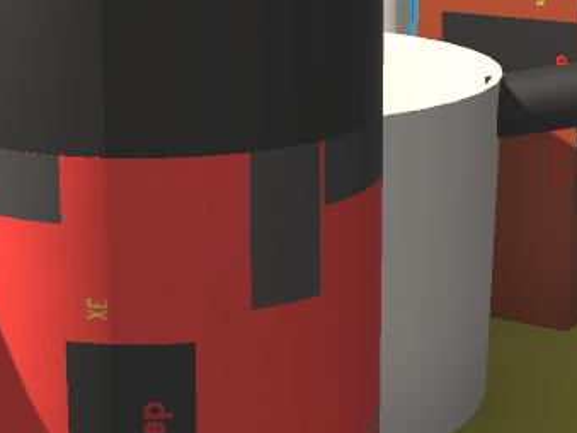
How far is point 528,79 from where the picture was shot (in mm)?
578

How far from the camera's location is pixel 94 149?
288 millimetres

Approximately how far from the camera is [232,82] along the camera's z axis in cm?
28.8

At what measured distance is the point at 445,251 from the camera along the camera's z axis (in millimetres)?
551

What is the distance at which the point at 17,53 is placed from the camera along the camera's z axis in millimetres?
288

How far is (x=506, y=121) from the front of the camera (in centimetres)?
57.8

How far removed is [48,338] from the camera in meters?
0.300
